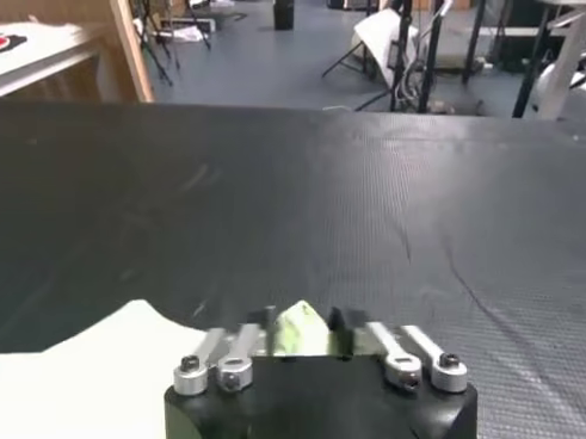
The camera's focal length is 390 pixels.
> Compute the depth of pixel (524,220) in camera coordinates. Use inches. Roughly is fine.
It's 12 inches away.
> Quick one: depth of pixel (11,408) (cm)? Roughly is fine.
Its depth is about 20 centimeters.
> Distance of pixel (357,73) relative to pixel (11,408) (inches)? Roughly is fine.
About 134 inches, straight-line.
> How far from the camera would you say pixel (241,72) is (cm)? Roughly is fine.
346 centimeters or so.
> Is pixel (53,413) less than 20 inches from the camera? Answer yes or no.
Yes.
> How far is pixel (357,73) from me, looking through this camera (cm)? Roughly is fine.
Its depth is about 328 centimeters.
